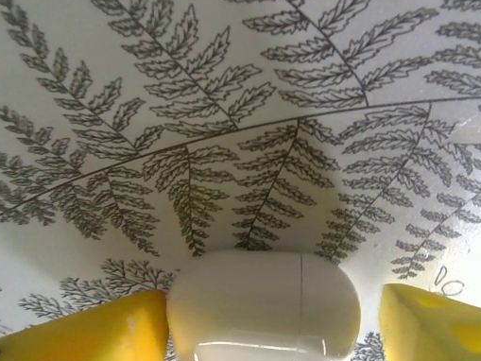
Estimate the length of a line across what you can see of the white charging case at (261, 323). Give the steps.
Physical size: about 4.2 cm
Edges: (169, 323), (359, 323)
Apparent size = 359 - 169 = 190 px
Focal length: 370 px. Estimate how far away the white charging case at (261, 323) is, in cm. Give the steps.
Distance from the camera = focal length * physical size / apparent size = 370 * 4.2 / 190 = 8.2 cm
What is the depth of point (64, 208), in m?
0.085
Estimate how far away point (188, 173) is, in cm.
7.8
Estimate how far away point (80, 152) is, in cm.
7.6
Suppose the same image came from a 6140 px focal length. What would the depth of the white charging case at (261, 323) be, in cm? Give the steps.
Distance from the camera = focal length * physical size / apparent size = 6140 * 4.2 / 190 = 135.7 cm
